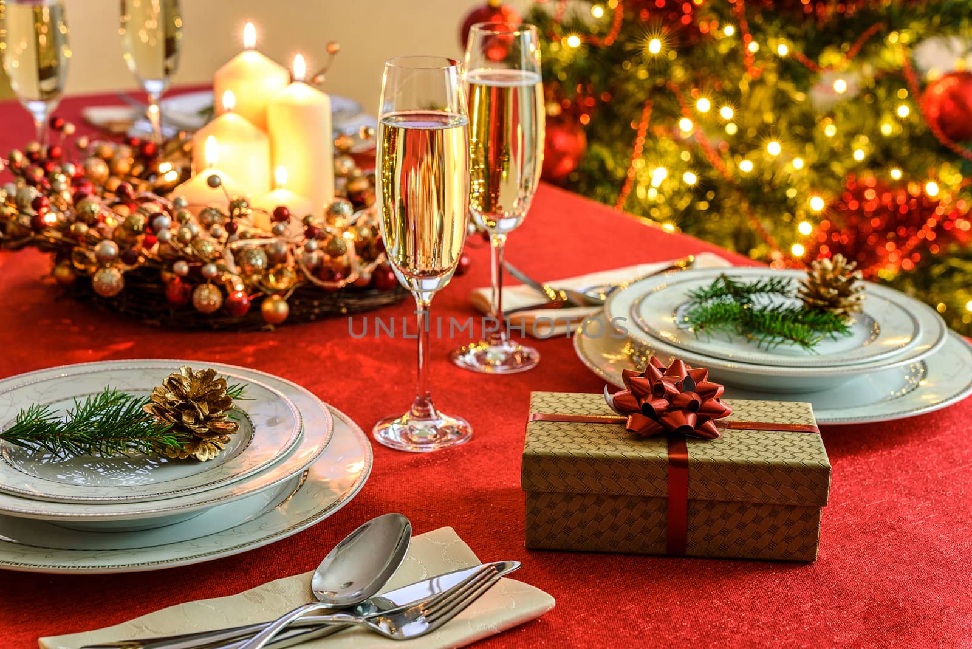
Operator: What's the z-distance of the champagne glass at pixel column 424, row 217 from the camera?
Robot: 0.845 m.
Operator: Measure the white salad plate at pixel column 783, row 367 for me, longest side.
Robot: 0.214 m.
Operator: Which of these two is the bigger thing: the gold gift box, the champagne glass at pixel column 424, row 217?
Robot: The champagne glass.
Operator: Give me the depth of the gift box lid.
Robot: 0.751 m.
